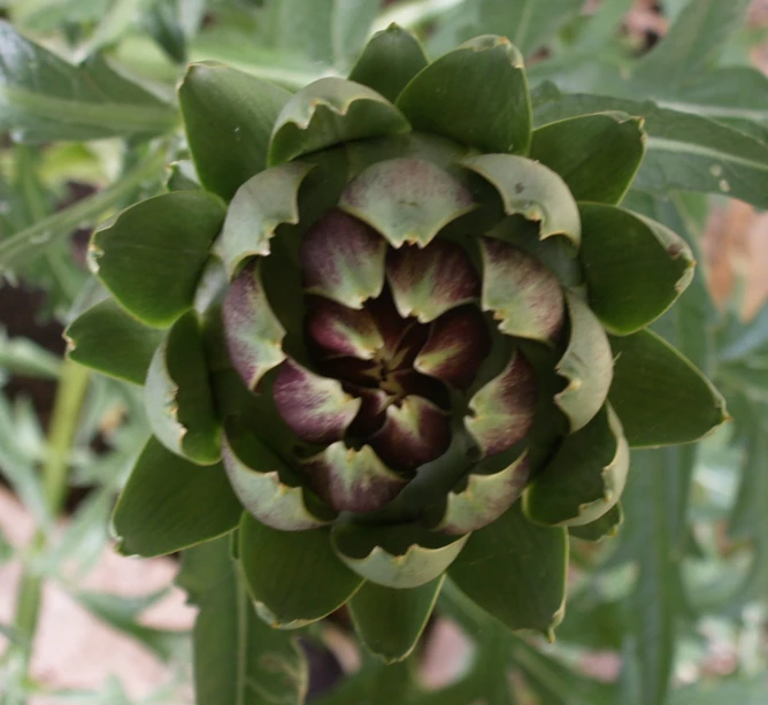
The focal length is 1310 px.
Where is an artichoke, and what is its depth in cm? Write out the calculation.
Position in the image: (390, 339)
Edge pixels: (77, 358), (689, 275)
Size in pixels = sqrt((689 - 77)**2 + (358 - 275)**2) = 618 px
Actual size ~ 10.0 cm
Distance = focal length * actual size / size in pixels = 1310 * 10.0 / 618 = 21.2 cm
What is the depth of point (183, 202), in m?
0.209
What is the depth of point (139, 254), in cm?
20.8
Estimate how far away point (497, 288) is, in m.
0.204
